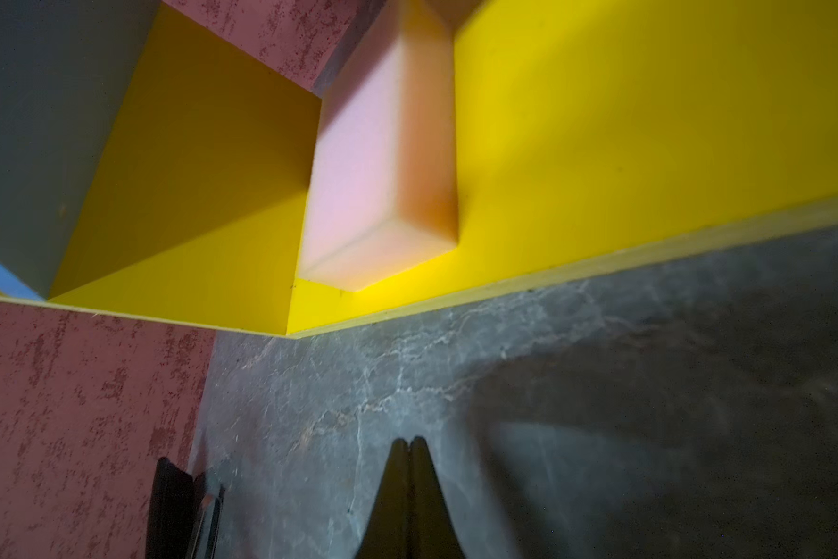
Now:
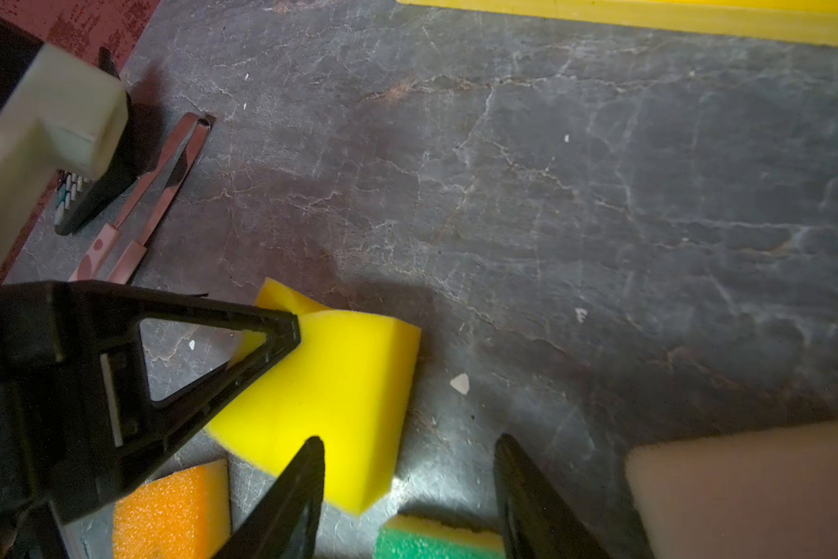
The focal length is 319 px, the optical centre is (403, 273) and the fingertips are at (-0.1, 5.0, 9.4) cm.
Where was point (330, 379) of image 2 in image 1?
out of view
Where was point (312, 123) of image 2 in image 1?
[266, 488]
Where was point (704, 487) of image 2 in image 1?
out of view
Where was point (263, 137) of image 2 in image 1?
[244, 508]
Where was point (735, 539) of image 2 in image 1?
out of view
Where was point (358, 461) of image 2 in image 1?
out of view
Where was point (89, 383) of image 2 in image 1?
out of view
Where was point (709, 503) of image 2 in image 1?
out of view
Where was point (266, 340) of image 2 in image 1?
out of view
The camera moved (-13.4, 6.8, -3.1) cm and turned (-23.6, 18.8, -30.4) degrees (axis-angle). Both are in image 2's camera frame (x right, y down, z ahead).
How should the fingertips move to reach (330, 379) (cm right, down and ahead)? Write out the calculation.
In image 1: out of view, so can't triangulate
Depth by eye ≈ 13.9 cm
Right of the camera ≈ -3.2 cm
Down from the camera ≈ 4.3 cm
From the fingertips = (right, down, depth) - fingertips = (-3.2, 4.3, 13.9) - (-0.1, 5.0, 9.4) = (-3.1, -0.7, 4.5) cm
If I closed now, would that point be between the fingertips? no
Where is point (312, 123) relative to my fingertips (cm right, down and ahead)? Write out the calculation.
In image 1: (266, 488)
Lens distortion: small
Corrected for the turn = (266, 488) rotated by (23.6, -18.8, 30.4) degrees = (76, 234)
Disparity in x = 76 - 312 = -236 px
Pixels from centre = 76 - 403 = -327 px
Depth = (focal length · move right - pixels from centre · move ahead) / disparity = (319 · (-13.4) - (-327) · (-3.1)) / (-236) = (-4274.6 - 1013.7) / (-236) = -5288.3 / (-236) = 22.4 cm
Right of the camera ≈ -6.4 cm
Down from the camera ≈ -9.9 cm
From the fingertips = (right, down, depth) - fingertips = (-6.4, -9.9, 22.4) - (-0.1, 5.0, 9.4) = (-6.3, -14.9, 13.0) cm
If I closed now, would that point be between the fingertips? no
